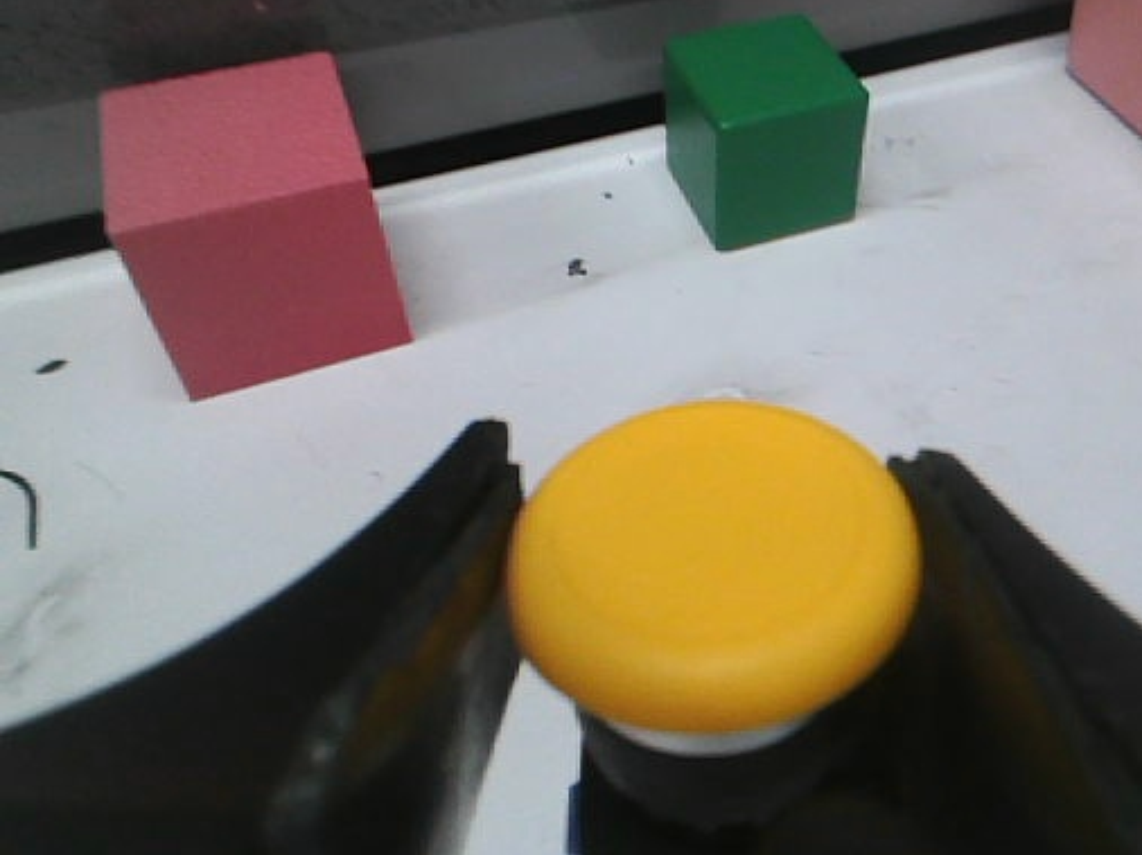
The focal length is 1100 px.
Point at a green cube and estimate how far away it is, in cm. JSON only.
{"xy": [763, 102], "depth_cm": 32.1}
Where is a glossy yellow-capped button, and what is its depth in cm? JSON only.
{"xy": [714, 574], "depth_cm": 9.5}
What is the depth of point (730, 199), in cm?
33.4
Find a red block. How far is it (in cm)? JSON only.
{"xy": [242, 226], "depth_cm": 27.0}
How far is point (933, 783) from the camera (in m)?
0.100
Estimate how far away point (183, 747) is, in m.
0.064
